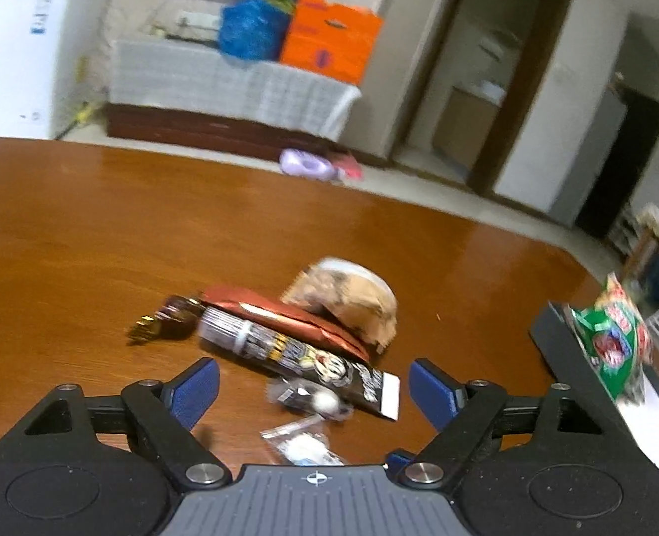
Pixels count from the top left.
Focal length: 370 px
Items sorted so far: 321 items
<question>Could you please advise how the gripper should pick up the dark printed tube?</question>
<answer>Grip it gently around its middle, so that the tube isn't squashed and its contents aren't squeezed out.</answer>
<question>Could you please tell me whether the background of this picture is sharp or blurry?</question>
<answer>The background looks somewhat blurry.</answer>
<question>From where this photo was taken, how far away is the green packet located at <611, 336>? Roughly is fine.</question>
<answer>approx. 27 cm</answer>
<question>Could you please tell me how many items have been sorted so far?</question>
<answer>So far, 321 items have been sorted.</answer>
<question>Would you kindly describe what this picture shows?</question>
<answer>A black gripper with blue pads reaches over a brown wooden table holding several small wrapped items and a printed tube, with a room and doorways behind.</answer>
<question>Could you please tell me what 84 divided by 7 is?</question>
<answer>It is 12.</answer>
